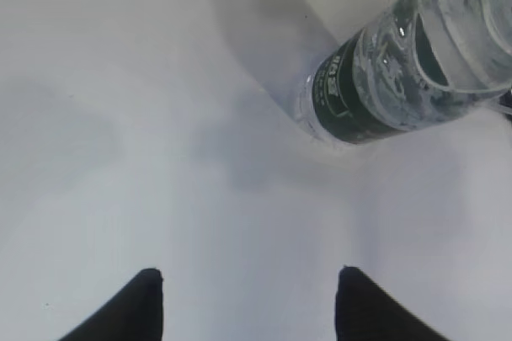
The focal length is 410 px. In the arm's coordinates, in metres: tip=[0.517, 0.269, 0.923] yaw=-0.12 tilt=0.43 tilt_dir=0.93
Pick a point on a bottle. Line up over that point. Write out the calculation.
Bottle: at (394, 76)
Where the gripper would land: (195, 238)
Offset right in the image ≈ 0.072 m
Offset up in the image ≈ 0.080 m
Image right, in the arm's axes = (cos(yaw), sin(yaw)) = (cos(-0.12), sin(-0.12)) = (0.993, -0.120)
Image up, in the arm's axes = (-sin(yaw), cos(yaw)) = (0.120, 0.993)
Move = offset right × image right + offset up × image up = 0.072 × (0.993, -0.120) + 0.080 × (0.120, 0.993) = (0.081, 0.071) m
Goal = tip + move = (0.517, 0.269) + (0.081, 0.071) = (0.598, 0.340) m
Length of the move = √(0.081² + 0.071²) = 0.108 m
Lined up already (within 0.02 m)? 0.108 ≥ 0.02, so no
